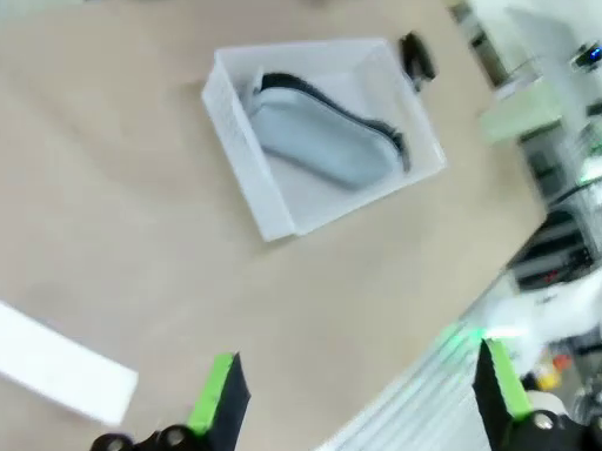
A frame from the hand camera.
The range from the camera to the point at [12, 145] is 35.0 centimeters.
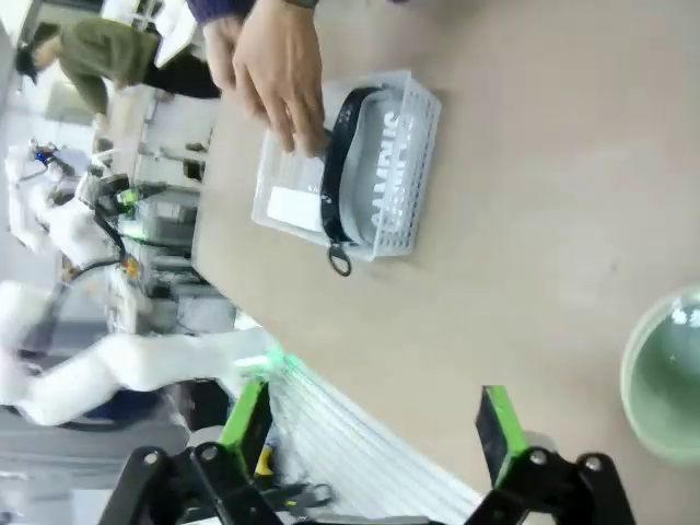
The range from the camera to the point at [151, 37] is 156.9 centimeters.
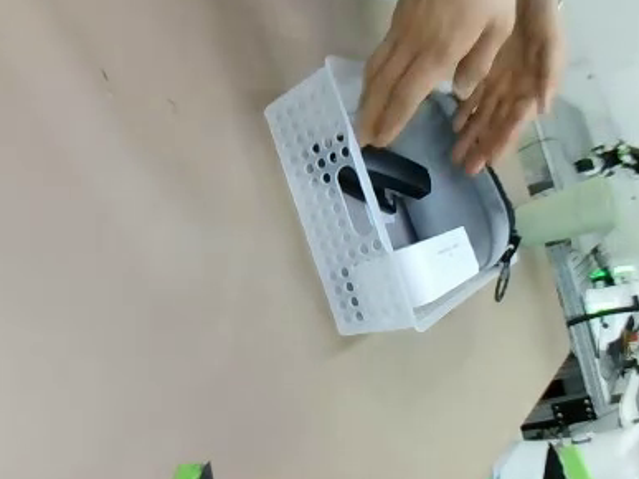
The range from the camera to the point at [360, 136] is 42.6 centimeters.
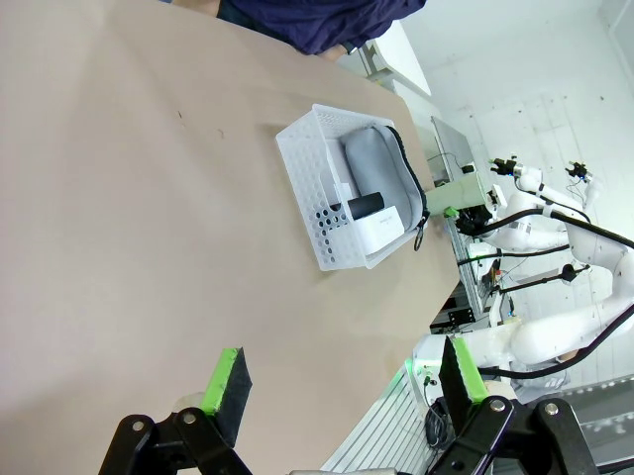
The range from the camera to the point at [31, 143] is 20.8 centimeters.
